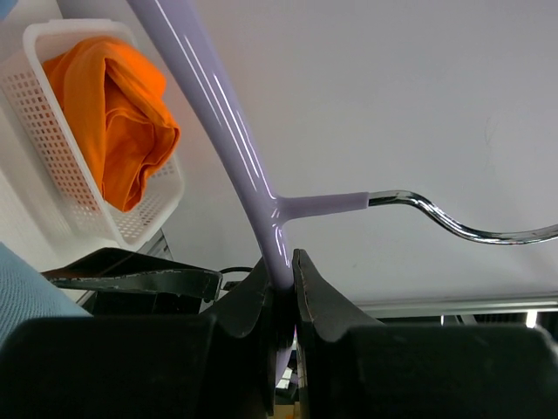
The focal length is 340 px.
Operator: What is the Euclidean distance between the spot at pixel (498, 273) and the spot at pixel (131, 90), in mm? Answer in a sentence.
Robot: A straight line from the spot at pixel (498, 273) to the spot at pixel (131, 90) would be 814 millimetres long.
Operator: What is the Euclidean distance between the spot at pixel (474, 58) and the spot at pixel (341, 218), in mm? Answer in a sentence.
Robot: A straight line from the spot at pixel (474, 58) to the spot at pixel (341, 218) would be 383 millimetres long.
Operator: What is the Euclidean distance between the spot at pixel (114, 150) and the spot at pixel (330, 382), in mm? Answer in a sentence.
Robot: A straight line from the spot at pixel (114, 150) to the spot at pixel (330, 382) would be 589 millimetres long.
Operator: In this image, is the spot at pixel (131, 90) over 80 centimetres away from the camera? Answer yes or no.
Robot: No
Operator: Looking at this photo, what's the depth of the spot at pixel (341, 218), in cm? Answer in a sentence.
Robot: The spot at pixel (341, 218) is at a depth of 75.2 centimetres.
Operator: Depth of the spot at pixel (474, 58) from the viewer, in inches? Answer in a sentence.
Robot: The estimated depth of the spot at pixel (474, 58) from the camera is 22.3 inches.
